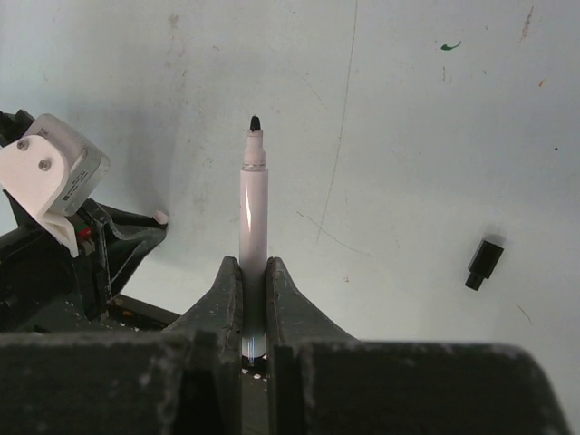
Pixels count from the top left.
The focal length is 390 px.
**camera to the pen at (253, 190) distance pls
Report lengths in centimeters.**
12.0 cm

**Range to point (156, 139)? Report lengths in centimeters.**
35.8 cm

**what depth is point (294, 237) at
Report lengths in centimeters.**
31.8 cm

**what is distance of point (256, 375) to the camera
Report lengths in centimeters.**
8.6 cm

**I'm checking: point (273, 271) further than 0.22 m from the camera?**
No

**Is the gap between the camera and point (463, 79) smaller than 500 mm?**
Yes

